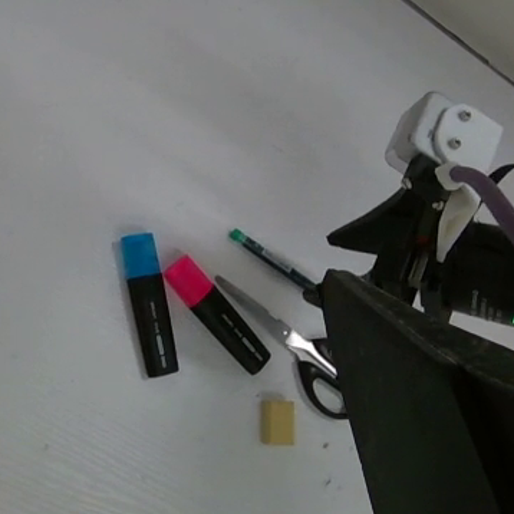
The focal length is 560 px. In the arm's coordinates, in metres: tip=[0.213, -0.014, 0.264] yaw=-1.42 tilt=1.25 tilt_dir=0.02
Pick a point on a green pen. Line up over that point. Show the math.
Green pen: pixel (236, 234)
Spot straight below the gripper: (28, 364)
Offset right in the picture ≈ 0.158 m
Offset up in the picture ≈ 0.107 m
Picture right, in the arm's axes = (cos(yaw), sin(yaw)) = (cos(-1.42), sin(-1.42)) = (0.150, -0.989)
Picture up, in the arm's axes = (-sin(yaw), cos(yaw)) = (0.989, 0.150)
Move = offset right * picture right + offset up * picture up = 0.158 * (0.150, -0.989) + 0.107 * (0.989, 0.150) = (0.130, -0.140) m
New position = tip + move = (0.213, -0.014) + (0.130, -0.140) = (0.343, -0.154) m
Distance to move = sqrt(0.130^2 + (-0.140)^2) = 0.191 m
Lined up before moving (within 0.02 m)? 0.191 >= 0.02, so no
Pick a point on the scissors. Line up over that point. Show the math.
Scissors: pixel (312, 352)
Spot straight below the gripper: (28, 364)
Offset right in the picture ≈ 0.225 m
Offset up in the picture ≈ 0.013 m
Picture right, in the arm's axes = (cos(yaw), sin(yaw)) = (cos(-1.42), sin(-1.42)) = (0.150, -0.989)
Picture up, in the arm's axes = (-sin(yaw), cos(yaw)) = (0.989, 0.150)
Move = offset right * picture right + offset up * picture up = 0.225 * (0.150, -0.989) + 0.013 * (0.989, 0.150) = (0.047, -0.221) m
New position = tip + move = (0.213, -0.014) + (0.047, -0.221) = (0.260, -0.235) m
Distance to move = sqrt(0.047^2 + (-0.221)^2) = 0.226 m
Lined up before moving (within 0.02 m)? 0.226 >= 0.02, so no
